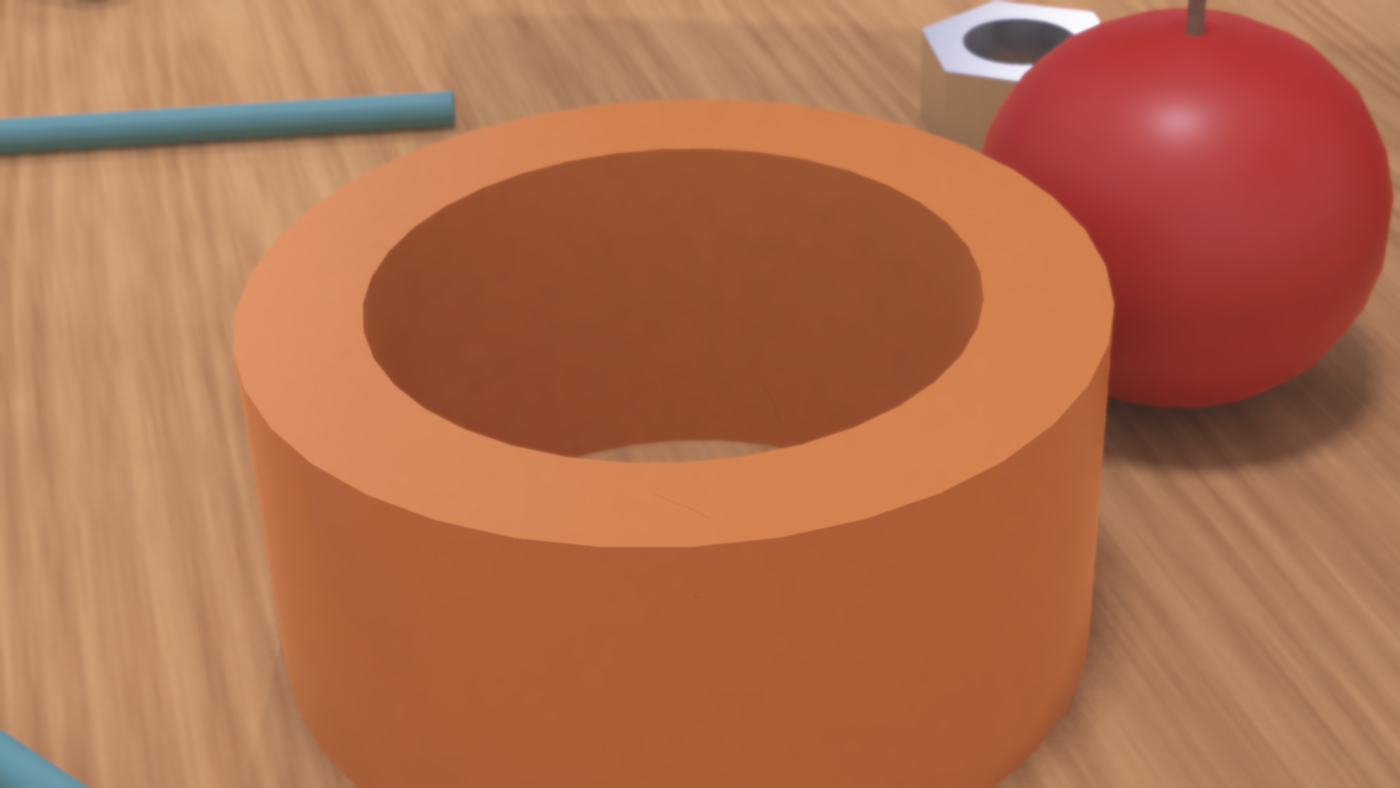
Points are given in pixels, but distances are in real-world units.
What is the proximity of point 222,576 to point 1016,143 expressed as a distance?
126 mm

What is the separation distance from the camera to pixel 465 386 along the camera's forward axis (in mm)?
320

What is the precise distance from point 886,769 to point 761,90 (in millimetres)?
206

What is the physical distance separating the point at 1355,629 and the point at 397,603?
127 millimetres

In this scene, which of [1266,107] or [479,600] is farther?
[1266,107]

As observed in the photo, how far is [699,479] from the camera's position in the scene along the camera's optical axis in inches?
9.82

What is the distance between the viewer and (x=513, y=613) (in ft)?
0.812

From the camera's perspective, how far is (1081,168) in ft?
1.038

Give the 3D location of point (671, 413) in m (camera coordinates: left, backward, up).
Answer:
(0.004, -0.340, -0.003)

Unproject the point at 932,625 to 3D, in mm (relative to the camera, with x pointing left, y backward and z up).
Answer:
(-26, -255, -26)

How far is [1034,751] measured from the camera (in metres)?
0.282

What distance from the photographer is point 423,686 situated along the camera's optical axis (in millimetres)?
260

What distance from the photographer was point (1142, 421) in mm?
343

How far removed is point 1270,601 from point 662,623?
0.328 ft

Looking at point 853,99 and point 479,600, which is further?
point 853,99

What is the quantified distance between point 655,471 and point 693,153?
7.7cm

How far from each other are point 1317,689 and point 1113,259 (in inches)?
2.53

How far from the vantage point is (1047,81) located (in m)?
0.328

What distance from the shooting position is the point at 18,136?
426 millimetres

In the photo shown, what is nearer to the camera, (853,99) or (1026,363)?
(1026,363)

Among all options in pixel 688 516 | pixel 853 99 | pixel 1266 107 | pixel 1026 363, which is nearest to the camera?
pixel 688 516

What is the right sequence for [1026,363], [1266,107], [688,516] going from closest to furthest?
[688,516], [1026,363], [1266,107]

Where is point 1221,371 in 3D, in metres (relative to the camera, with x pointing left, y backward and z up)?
(-0.073, -0.322, 0.003)
